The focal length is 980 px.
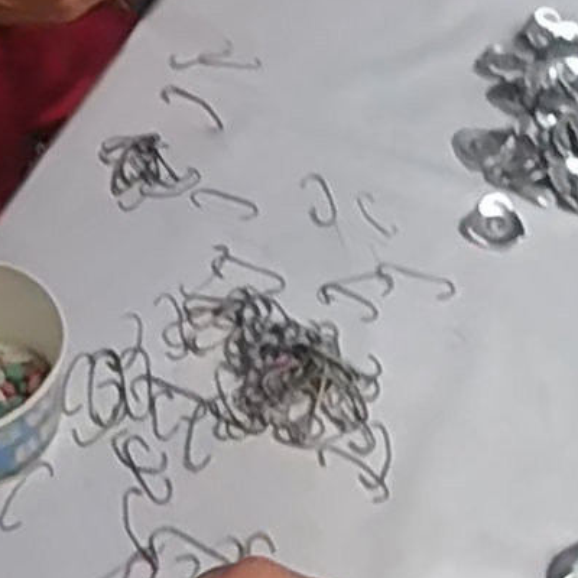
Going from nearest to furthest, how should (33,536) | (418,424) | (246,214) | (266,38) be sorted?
(33,536), (418,424), (246,214), (266,38)

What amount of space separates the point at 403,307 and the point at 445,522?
0.125 meters

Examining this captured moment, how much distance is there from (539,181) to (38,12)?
13.13 inches

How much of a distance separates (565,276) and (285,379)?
0.185 meters

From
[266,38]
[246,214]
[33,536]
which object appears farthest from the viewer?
[266,38]

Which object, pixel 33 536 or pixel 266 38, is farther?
pixel 266 38

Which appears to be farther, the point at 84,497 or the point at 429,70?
the point at 429,70

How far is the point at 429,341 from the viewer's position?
0.556m

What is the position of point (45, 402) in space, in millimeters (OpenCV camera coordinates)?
(-113, 52, 458)

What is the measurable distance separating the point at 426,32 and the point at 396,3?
3.9cm

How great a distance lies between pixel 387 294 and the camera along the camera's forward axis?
0.570 meters

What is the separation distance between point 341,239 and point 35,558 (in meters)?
0.247

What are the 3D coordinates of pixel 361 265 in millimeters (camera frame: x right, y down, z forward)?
(43, -15, 580)

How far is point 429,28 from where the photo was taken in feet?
2.326

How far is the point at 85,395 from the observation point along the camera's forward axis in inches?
20.59

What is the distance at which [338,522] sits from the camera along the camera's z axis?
497mm

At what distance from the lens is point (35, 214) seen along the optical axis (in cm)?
58.6

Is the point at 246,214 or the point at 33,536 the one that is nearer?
the point at 33,536

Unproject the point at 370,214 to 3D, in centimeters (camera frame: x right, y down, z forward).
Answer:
(5.0, -4.6, 60.1)

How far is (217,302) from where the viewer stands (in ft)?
1.834

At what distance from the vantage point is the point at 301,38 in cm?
68.5

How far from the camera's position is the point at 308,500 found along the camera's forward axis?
0.502 m

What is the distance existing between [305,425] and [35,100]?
490mm
